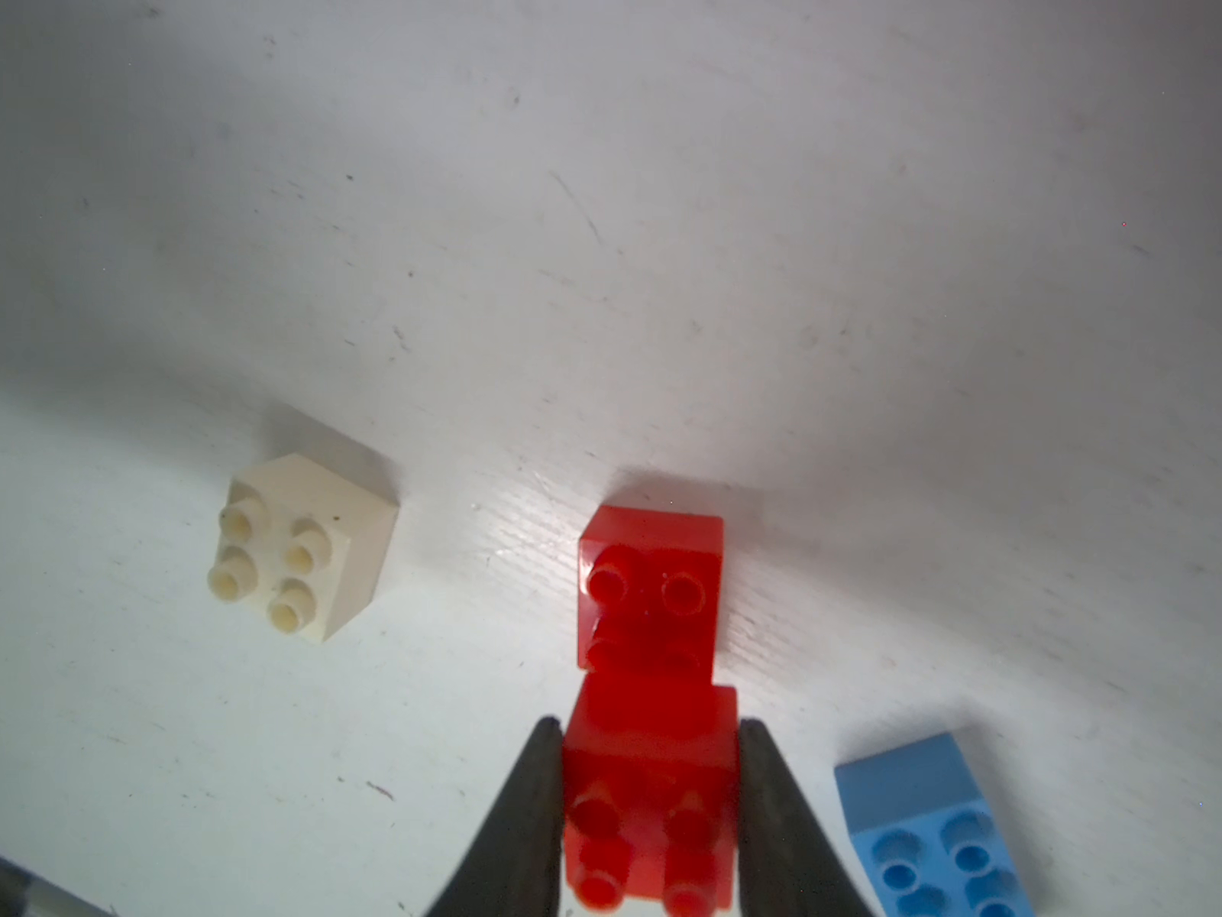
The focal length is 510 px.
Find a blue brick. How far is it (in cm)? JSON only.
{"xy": [919, 819], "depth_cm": 11.8}
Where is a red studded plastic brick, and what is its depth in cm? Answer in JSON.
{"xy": [649, 555], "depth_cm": 10.3}
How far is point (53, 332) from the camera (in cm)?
13.2
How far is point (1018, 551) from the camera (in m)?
0.119
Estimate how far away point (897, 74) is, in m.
0.098
